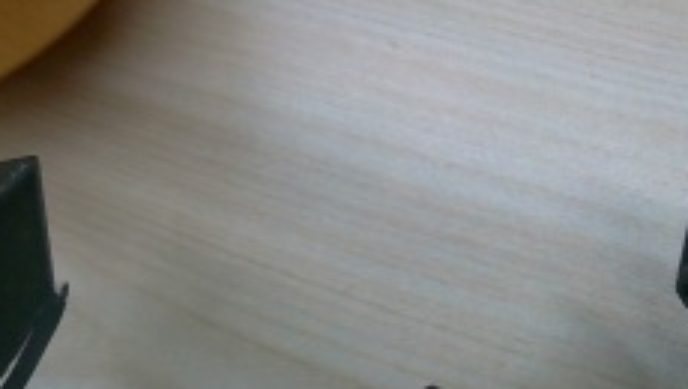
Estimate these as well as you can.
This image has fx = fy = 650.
How much distance separates the camera from the spot at (133,333) (cm)?
11.0 centimeters
is the spot at (189,94) closer than 5.5 centimeters to the camera
(Y/N)
N
Camera-to-spot at (456,136) range (cm)?
12.5 centimeters
Work out how far the spot at (686,22) is from the camera's viewpoint. Use cm.
13.6 centimeters
Based on this photo, what's the distance between the spot at (557,294) and the spot at (189,94) (cm)?
7.8 centimeters
Need depth of the spot at (557,294) from the camera. Use cm.
11.3 centimeters
From the camera, how far is the spot at (396,306) (cm)?
11.2 centimeters
